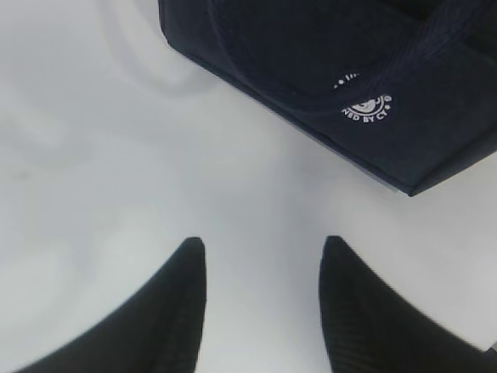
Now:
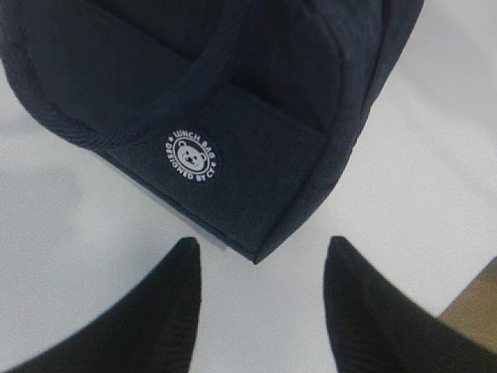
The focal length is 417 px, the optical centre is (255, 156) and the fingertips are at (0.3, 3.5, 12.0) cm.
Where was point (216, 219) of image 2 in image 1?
[376, 157]
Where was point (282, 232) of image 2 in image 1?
[447, 171]
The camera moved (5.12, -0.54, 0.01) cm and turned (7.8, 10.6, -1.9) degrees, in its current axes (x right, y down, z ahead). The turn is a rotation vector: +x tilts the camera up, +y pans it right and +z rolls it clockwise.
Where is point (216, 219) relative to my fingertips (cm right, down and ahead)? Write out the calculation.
Match in image 1: (376, 157)
Lens distortion: small
Corrected for the turn = (376, 157) rotated by (-7.8, -10.6, 1.9) degrees = (295, 216)
Disparity in x = 295 - 216 = 79 px
Pixels from centre = 295 - 255 = 40 px
Depth = (focal length * move right - pixels from centre * move ahead) / disparity = (417 * 5.12 - 40 * 0.01) / 79 = (2135.04 - 0.4) / 79 = 2134.64 / 79 = 27.0 cm
Right of the camera = (x - centre x) * depth / focal length = (216 - 255) * 27.0 / 417 = -2.5 cm
Down from the camera = (y - centre y) * depth / focal length = (219 - 156) * 27.0 / 417 = 4.1 cm
Offset = (right, down, depth) - fingertips = (-2.5, 4.1, 27.0) - (0.3, 3.5, 12.0) = (-2.8, 0.6, 15.0) cm
Would closing now pinch that exact spot? no
